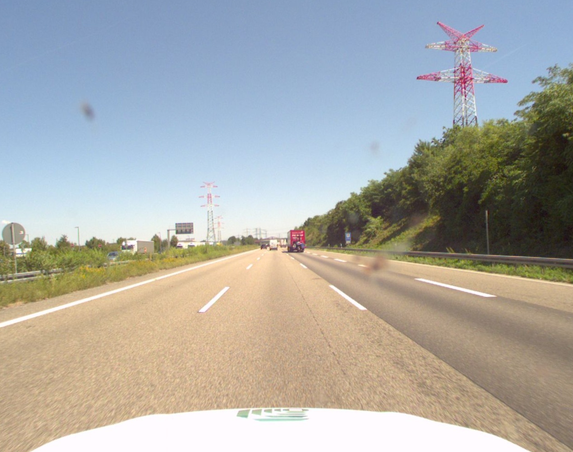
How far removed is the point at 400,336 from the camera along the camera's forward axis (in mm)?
7173

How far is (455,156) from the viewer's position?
142 feet

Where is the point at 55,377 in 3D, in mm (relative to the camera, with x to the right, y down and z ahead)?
(-2715, 1757, 4998)

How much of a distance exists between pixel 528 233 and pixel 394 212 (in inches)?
2075

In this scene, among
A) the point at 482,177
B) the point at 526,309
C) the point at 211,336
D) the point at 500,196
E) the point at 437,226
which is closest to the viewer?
the point at 211,336

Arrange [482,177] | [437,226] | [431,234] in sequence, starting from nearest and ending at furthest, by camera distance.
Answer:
[482,177], [437,226], [431,234]

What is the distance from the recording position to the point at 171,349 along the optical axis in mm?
6348

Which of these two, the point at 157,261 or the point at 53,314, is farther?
the point at 157,261

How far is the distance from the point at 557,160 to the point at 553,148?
0.67 metres

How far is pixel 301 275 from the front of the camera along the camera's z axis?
21.0m

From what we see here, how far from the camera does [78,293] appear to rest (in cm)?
1422

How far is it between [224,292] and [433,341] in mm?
8389

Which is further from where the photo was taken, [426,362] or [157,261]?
[157,261]

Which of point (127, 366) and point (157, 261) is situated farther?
point (157, 261)

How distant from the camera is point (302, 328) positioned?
25.8 ft

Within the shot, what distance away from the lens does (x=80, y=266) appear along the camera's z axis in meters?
17.8

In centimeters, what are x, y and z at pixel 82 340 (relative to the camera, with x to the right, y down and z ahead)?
(-334, 184, 699)

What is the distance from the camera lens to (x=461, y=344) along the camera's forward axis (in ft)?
21.4

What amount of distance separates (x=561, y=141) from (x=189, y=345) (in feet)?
78.1

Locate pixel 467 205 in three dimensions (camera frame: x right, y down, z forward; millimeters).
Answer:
(13901, -1501, 35177)

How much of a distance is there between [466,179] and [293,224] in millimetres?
46353

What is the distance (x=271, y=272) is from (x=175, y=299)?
1142cm

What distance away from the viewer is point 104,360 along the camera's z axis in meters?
5.72
